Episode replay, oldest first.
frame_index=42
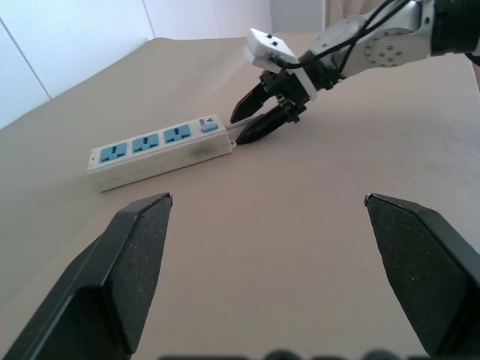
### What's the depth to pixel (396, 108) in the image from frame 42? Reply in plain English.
Its depth is about 400 mm.

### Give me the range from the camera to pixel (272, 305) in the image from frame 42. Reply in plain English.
223 mm from the camera.

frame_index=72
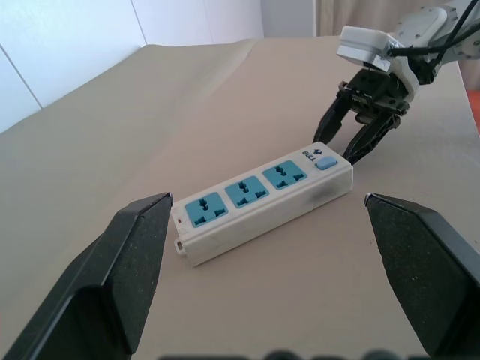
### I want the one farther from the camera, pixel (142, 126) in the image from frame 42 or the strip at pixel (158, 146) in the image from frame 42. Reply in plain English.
Probably pixel (142, 126) in the image from frame 42.

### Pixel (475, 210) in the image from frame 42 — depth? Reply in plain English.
258 mm or so.

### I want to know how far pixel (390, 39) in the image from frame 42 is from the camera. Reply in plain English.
The depth is 294 mm.

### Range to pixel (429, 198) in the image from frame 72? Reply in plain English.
The depth is 282 mm.

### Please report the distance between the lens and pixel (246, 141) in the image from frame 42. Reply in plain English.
Looks like 391 mm.

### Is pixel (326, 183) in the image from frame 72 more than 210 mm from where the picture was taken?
yes

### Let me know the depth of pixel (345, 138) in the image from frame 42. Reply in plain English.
Around 369 mm.

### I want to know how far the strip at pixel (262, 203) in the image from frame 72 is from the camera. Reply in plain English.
It's roughly 269 mm from the lens.

